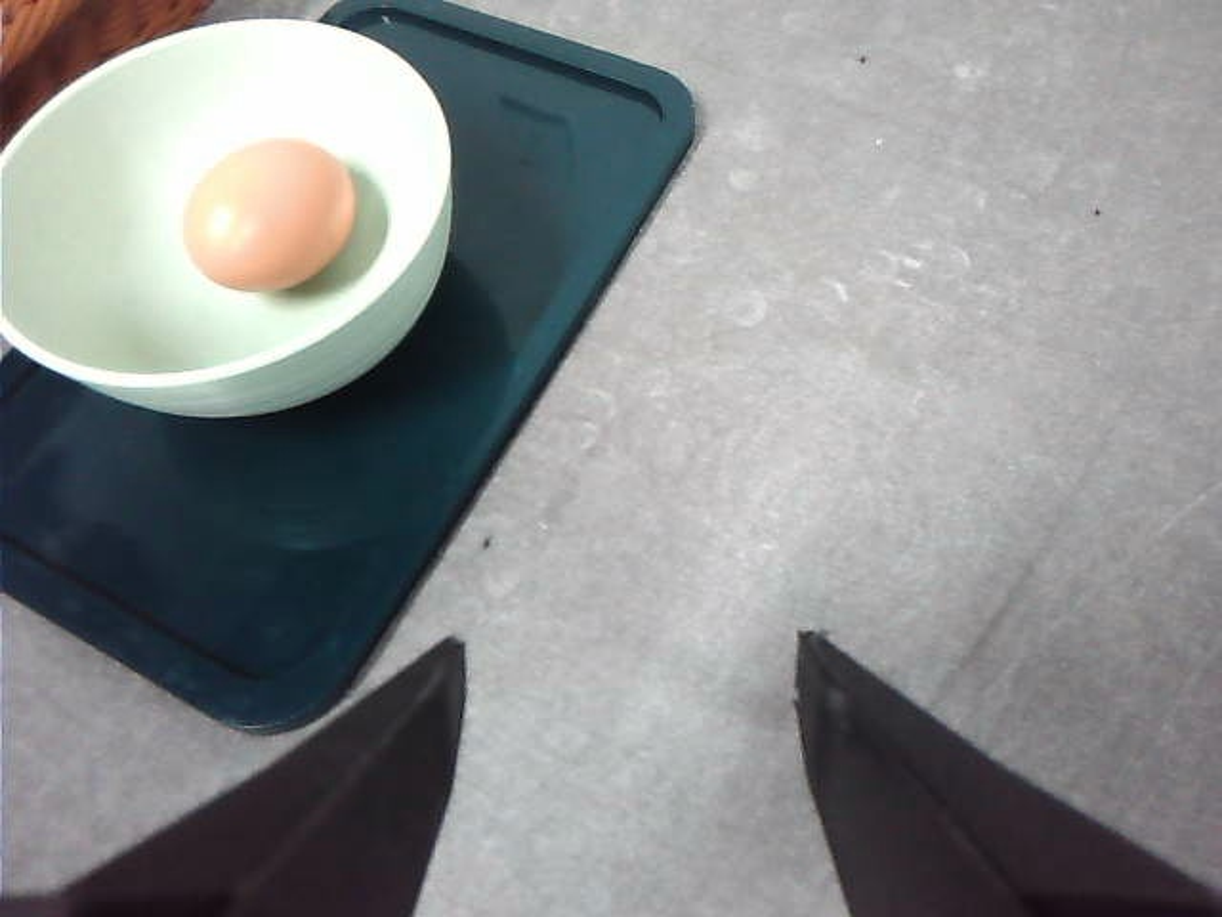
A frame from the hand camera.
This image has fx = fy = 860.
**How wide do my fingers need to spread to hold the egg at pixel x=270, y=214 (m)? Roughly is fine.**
around 0.05 metres

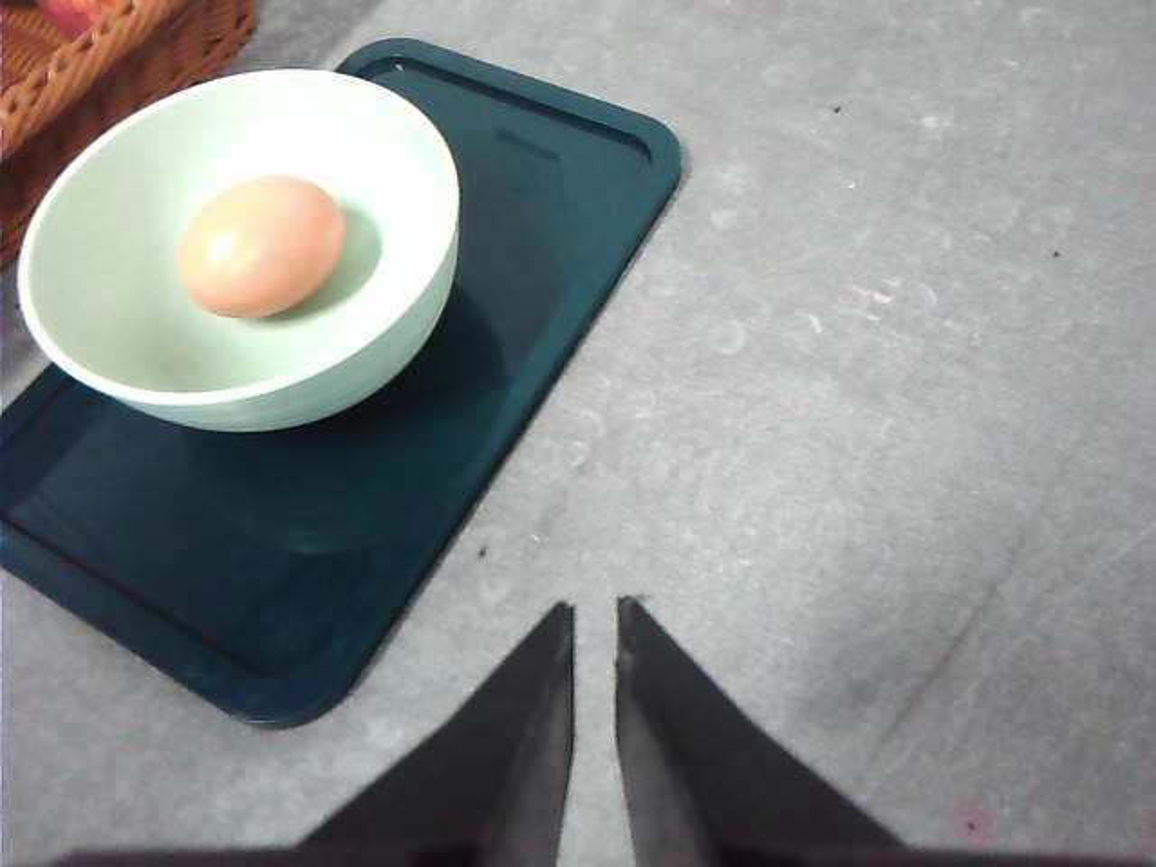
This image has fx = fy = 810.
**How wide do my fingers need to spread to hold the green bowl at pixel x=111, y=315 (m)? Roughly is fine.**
around 0.12 metres

